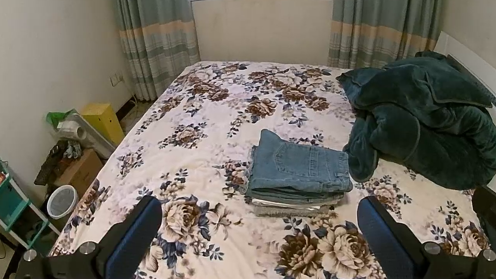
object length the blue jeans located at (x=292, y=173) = 12.0 inches.
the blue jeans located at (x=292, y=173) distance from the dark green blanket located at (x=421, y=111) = 24.1 inches.
